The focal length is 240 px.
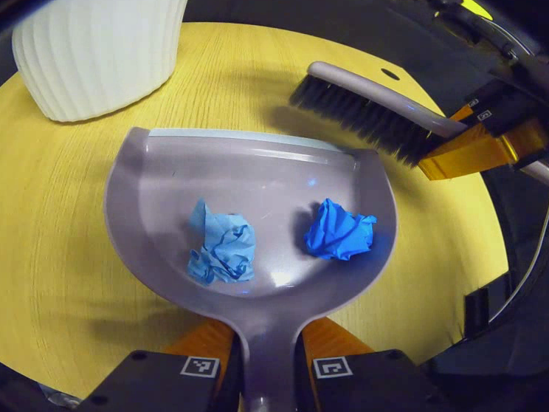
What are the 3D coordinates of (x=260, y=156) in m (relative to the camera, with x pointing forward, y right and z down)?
(0.176, -0.010, -0.043)

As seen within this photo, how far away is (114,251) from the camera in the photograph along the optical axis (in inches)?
5.03

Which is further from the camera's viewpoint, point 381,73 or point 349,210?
point 381,73

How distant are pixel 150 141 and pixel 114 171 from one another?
45 millimetres

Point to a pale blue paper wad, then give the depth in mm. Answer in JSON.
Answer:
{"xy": [222, 245], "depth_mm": 140}

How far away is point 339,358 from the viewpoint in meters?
0.070

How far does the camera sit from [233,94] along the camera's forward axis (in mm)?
225

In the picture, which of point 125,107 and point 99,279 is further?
point 125,107

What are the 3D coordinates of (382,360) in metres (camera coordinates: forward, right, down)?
(0.064, 0.042, 0.065)

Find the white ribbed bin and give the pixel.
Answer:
(108,38)

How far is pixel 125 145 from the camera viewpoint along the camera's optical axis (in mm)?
136

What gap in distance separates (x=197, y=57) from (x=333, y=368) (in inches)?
14.91

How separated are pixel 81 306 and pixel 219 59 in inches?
13.64

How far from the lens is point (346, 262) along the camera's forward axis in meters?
0.148

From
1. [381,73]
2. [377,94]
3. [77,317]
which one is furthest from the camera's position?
[381,73]

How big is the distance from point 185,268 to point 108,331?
75 millimetres

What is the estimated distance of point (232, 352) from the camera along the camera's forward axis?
0.084 meters

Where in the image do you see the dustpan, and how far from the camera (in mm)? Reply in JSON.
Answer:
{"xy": [243, 175], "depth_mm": 171}

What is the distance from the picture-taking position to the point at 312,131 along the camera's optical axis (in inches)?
8.89

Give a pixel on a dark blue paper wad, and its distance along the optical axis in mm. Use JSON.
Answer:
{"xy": [339, 231], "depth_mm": 150}

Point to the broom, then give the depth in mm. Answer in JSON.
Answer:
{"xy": [365, 105], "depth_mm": 163}

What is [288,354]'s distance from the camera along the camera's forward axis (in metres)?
0.091
